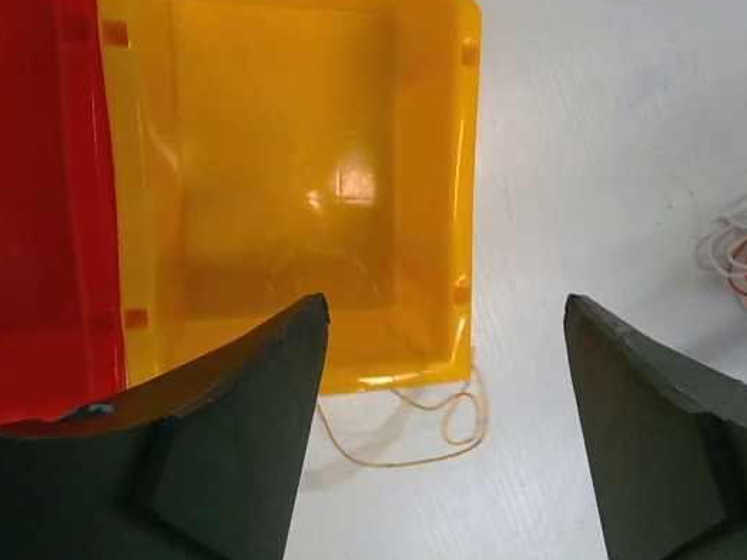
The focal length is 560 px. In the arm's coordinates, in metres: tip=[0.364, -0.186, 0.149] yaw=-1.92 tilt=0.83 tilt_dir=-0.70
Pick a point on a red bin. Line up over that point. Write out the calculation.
Red bin: at (42, 163)
Going straight down, the gripper lands at: (353, 246)
Error right in the picture ≈ -0.126 m
Error up in the picture ≈ 0.040 m
Picture right, in the arm's axes = (cos(yaw), sin(yaw)) = (cos(-1.92), sin(-1.92)) = (-0.342, -0.940)
Picture up, in the arm's axes = (-sin(yaw), cos(yaw)) = (0.940, -0.342)
Move = error right × picture right + error up × picture up = -0.126 × (-0.342, -0.940) + 0.040 × (0.940, -0.342) = (0.081, 0.105) m
Goal = tip + move = (0.364, -0.186) + (0.081, 0.105) = (0.445, -0.081) m
Length of the move = √(0.081² + 0.105²) = 0.133 m
Lined up to begin with (within 0.02 m)? 0.133 ≥ 0.02, so no
